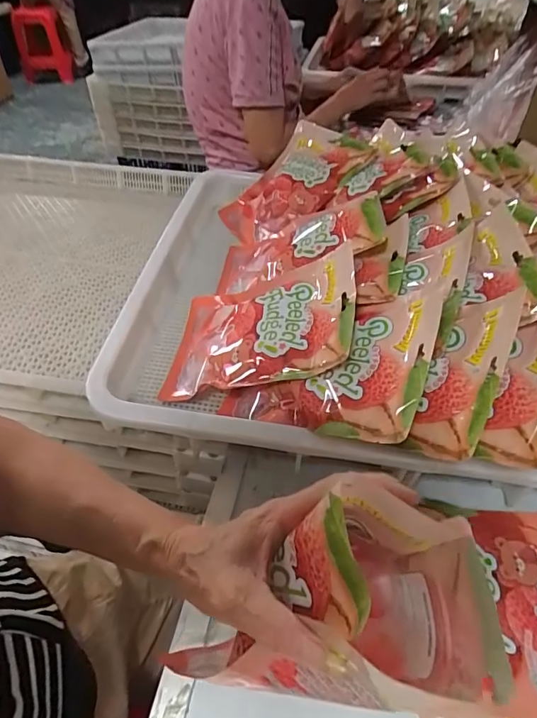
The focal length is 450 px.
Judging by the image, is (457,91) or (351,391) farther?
(457,91)

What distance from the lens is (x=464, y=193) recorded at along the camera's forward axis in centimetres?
53.9

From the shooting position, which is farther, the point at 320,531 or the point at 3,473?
the point at 3,473

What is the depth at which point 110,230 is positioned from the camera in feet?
2.56

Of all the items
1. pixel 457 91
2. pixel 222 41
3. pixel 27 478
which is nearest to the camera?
pixel 27 478

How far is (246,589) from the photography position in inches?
8.62

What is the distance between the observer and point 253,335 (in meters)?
0.45

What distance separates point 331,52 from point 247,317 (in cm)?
141.1

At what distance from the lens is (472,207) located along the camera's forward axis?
1.745 feet

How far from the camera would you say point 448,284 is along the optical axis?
422 millimetres

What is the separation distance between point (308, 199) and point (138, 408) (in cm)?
40.0

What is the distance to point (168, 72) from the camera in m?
1.41

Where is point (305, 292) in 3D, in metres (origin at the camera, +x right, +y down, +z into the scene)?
(0.038, -0.067, 0.474)

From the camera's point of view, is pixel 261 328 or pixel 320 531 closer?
pixel 320 531

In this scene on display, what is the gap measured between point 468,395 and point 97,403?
12.60 inches

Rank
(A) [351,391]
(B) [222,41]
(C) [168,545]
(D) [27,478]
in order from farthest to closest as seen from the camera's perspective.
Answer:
(B) [222,41] > (A) [351,391] > (D) [27,478] > (C) [168,545]

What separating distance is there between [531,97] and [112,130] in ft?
4.36

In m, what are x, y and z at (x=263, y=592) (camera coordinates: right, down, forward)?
(-0.002, 0.115, 0.217)

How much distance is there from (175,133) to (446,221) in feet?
4.27

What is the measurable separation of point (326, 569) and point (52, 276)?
0.64 m

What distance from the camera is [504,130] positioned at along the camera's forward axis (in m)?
0.95

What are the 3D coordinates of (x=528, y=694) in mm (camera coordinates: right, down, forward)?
(181, 234, 306)

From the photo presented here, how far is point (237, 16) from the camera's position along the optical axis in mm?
970
